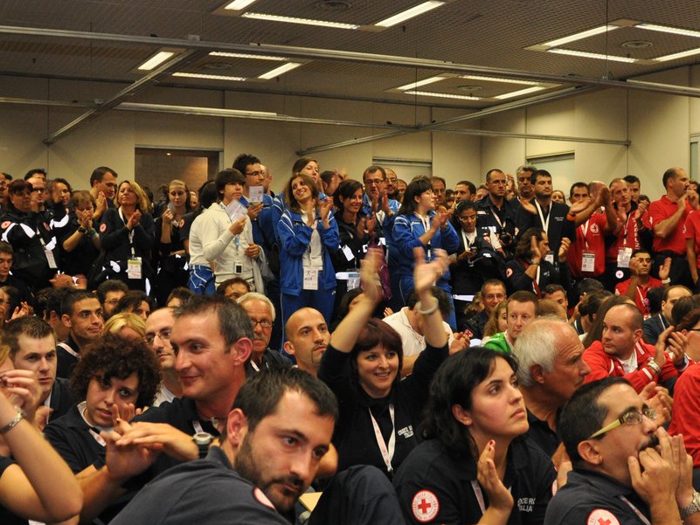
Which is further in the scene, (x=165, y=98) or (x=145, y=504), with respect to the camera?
(x=165, y=98)

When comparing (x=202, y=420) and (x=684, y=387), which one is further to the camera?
(x=684, y=387)

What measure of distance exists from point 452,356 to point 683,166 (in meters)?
12.4

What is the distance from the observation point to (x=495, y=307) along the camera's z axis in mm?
6538

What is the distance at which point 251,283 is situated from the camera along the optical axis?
8.30m

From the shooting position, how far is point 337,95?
15925 millimetres

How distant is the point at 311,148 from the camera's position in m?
17.6

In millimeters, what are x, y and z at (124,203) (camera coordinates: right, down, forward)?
(-1982, -513, 9110)

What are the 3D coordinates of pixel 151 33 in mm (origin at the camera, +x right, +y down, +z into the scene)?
(-2440, -2832, 12818)

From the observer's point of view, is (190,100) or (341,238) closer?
(341,238)

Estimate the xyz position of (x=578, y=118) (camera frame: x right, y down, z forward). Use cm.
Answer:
(384, -242, 1667)

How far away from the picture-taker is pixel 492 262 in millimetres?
8768

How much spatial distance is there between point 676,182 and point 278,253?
3.75m

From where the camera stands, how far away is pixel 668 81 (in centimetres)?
1479

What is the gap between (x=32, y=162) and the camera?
15.5 meters

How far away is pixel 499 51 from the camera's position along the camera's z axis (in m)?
13.5

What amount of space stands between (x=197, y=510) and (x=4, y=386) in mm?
1318

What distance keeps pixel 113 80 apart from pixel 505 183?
8.38 meters

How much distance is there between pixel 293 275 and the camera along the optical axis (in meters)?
7.98

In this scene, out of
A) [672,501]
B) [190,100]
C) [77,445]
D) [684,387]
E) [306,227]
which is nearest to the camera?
[672,501]

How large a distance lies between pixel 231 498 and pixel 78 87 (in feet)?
48.4

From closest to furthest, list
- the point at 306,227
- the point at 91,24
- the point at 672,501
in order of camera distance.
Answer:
1. the point at 672,501
2. the point at 306,227
3. the point at 91,24

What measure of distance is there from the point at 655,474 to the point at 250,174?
6.28 meters
